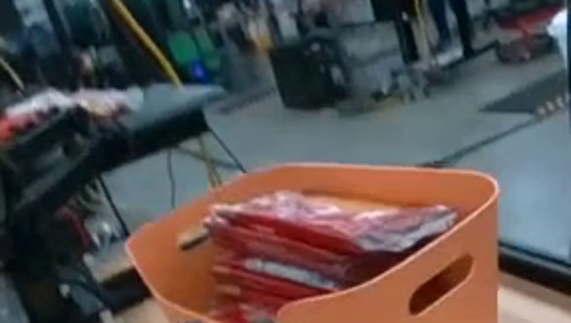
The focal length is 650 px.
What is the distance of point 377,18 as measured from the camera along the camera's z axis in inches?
178.50

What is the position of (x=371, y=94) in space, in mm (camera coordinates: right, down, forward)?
(548, -433, 4600)

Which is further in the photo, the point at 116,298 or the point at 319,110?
the point at 319,110

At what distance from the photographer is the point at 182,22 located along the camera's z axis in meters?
4.771

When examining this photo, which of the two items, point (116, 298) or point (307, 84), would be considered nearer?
point (116, 298)

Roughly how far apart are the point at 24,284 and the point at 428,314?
0.444 metres

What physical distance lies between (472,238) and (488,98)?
3.728m

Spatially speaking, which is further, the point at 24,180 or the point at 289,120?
the point at 289,120

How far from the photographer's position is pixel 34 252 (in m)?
0.652

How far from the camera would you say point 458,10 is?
14.271ft

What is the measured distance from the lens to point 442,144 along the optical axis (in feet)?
11.248

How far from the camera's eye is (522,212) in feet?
8.278

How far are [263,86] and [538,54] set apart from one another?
71.40 inches

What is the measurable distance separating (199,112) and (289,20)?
374.0 centimetres

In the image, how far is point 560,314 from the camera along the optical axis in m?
0.498

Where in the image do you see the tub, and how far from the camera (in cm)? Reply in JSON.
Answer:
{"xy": [398, 284], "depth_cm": 37.0}

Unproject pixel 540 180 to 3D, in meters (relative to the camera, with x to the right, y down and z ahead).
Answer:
(0.980, 0.086, 2.745)

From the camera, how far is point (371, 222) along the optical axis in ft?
1.536
